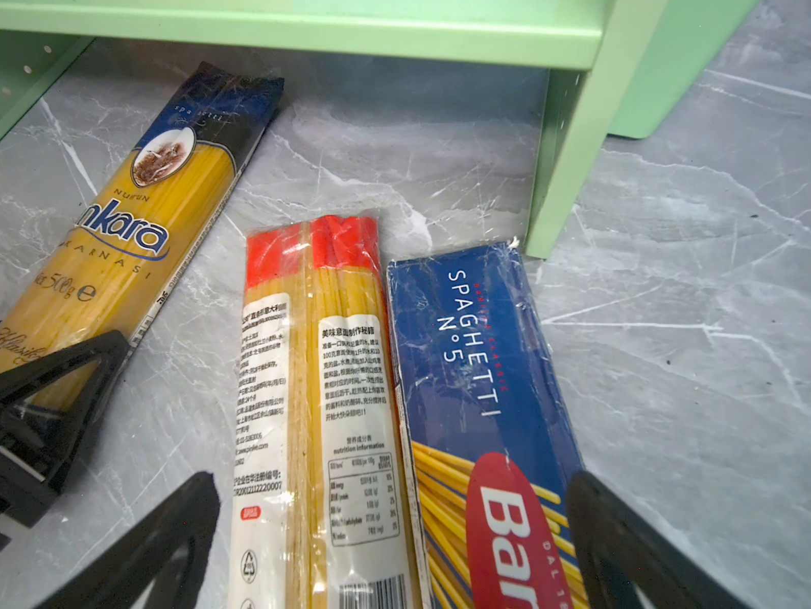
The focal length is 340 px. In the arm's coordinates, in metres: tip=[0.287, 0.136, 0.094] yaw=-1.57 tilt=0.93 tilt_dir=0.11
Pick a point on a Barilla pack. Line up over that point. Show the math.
Barilla pack: pixel (491, 448)
Spot straight below the gripper: (411, 482)
Gap right in the picture ≈ 0.032 m
Gap up in the picture ≈ 0.011 m
Picture right, in the arm's axes = (cos(yaw), sin(yaw)) = (cos(-1.57), sin(-1.57)) = (0.001, -1.000)
Picture up, in the arm's axes = (-sin(yaw), cos(yaw)) = (1.000, 0.001)
Move = gap right · picture right + gap up · picture up = 0.032 · (0.001, -1.000) + 0.011 · (1.000, 0.001) = (0.011, -0.032) m
Target = tip + move = (0.287, 0.136) + (0.011, -0.032) = (0.298, 0.104) m
Distance to move = √(0.011² + (-0.032)²) = 0.034 m
Already lined up (within 0.02 m)? 0.034 ≥ 0.02, so no
